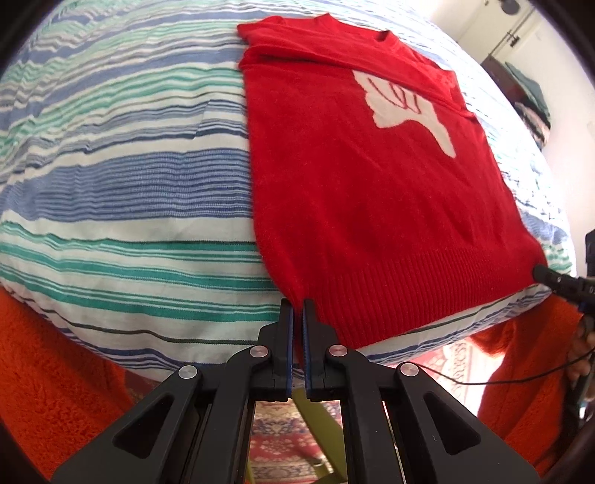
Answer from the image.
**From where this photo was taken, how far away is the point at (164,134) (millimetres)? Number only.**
139

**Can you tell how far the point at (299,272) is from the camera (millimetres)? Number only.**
122

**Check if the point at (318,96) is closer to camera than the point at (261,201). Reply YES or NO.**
NO

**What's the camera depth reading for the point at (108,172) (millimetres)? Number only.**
121

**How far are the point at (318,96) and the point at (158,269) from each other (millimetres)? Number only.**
182

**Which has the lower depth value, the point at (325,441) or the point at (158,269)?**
point at (158,269)

